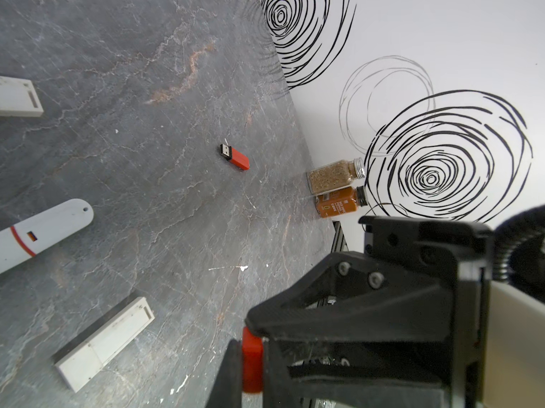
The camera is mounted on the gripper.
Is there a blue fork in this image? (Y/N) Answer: N.
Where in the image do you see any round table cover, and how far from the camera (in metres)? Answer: Not visible.
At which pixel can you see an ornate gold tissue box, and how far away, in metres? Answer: Not in frame.
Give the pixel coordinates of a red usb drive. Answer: (236,158)
